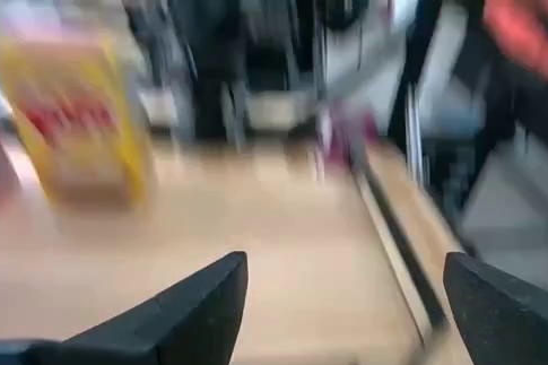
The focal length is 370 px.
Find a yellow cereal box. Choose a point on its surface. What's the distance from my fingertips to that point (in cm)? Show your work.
Where the fingertips would meet: at (351, 271), depth ≈ 11.0 cm
Yellow cereal box: at (83, 135), depth ≈ 25.3 cm
Ahead = object depth − fingertip depth = 25.3 − 11.0 = 14.3 cm
Right of the fingertips ≈ -17.4 cm
Down from the fingertips ≈ -6.9 cm
Distance = √(ahead² + right² + down²) = √(14.3² + (-17.4)² + (-6.9)²) = 23.6 cm
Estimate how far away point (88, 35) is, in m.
0.22
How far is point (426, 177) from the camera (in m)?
0.69
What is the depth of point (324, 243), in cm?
29.0
